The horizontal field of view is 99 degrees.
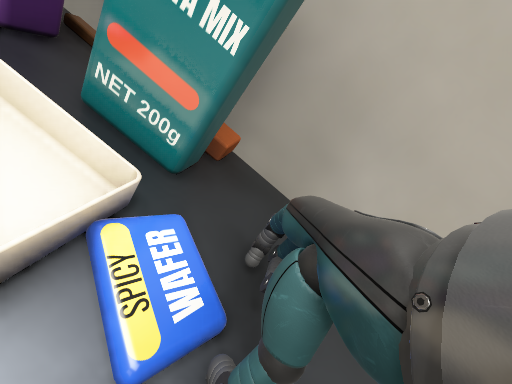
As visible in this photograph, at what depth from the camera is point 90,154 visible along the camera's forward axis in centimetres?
15.8

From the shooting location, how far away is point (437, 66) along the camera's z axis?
0.973ft

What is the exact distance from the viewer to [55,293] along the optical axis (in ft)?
0.36

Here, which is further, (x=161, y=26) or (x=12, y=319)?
(x=161, y=26)

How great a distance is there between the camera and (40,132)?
0.524 ft

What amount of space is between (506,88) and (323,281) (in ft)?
1.36

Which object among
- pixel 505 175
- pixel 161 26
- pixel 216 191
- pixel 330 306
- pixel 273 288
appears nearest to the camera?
pixel 330 306

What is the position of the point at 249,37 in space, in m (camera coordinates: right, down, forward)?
(-0.005, -0.108, 0.151)

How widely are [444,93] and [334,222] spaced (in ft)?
1.17

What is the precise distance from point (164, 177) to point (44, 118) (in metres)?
0.09

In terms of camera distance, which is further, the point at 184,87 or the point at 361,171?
the point at 361,171

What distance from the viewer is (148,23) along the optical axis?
16.3cm

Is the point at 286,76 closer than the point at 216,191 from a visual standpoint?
No

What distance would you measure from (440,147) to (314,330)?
1.259 ft

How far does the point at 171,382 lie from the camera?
11.5cm

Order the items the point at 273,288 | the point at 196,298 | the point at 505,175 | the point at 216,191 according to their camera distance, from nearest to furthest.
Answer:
the point at 273,288
the point at 196,298
the point at 216,191
the point at 505,175

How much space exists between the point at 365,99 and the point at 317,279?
34.0 cm

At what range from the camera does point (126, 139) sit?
218mm

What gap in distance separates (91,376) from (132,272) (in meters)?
0.05

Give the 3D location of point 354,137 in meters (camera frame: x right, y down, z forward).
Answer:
(0.163, -0.090, 0.359)

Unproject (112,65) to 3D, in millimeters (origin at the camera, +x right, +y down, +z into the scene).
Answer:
(-122, -107, 184)

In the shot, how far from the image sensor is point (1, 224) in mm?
113

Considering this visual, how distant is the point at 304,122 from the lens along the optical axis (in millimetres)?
369
